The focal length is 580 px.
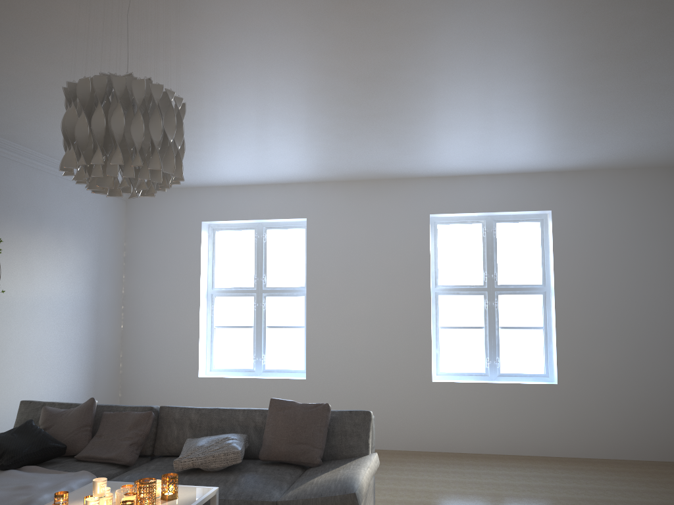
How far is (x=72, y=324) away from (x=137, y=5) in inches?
153

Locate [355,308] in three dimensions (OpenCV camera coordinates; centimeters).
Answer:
(20, 49, 610)

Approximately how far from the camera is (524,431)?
224 inches

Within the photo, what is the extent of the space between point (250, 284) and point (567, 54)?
430 centimetres

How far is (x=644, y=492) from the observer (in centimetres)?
448

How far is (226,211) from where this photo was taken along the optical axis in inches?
254

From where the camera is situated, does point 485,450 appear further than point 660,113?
Yes

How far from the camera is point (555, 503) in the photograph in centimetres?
423

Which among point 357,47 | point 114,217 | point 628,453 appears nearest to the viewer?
point 357,47

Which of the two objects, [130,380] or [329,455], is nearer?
[329,455]

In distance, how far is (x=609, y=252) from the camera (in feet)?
18.7

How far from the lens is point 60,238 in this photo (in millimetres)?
5549

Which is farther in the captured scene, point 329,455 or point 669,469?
point 669,469

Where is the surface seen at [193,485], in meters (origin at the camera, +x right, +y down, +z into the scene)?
(-0.78, 1.22, 3.17)

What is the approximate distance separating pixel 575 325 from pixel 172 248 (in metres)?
4.33

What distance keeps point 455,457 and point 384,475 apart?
0.96m

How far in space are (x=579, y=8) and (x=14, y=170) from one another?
4500mm

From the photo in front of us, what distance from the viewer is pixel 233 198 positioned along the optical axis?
21.2 feet

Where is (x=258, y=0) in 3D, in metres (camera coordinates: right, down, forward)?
(-0.36, -1.19, 2.66)

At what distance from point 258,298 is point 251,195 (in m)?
1.15

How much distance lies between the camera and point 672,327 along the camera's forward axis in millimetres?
5528

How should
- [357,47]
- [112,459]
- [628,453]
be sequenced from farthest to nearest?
1. [628,453]
2. [112,459]
3. [357,47]

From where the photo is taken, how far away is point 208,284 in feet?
21.8
